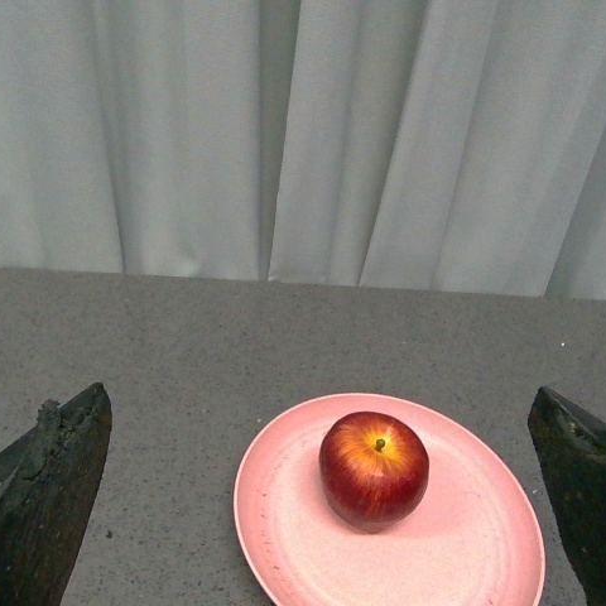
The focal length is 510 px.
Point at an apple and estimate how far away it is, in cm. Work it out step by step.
Location: (373, 457)
Endpoints: (330, 427), (412, 509)
Size in the image = √((412 - 330)² + (509 - 427)²) = 116 px
True size ≈ 7.9 cm
Depth = focal length · true size / size in the image = 510 · 7.9 / 116 = 34.7 cm
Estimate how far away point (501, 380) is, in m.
0.556
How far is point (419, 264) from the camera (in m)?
0.683
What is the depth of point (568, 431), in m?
0.086
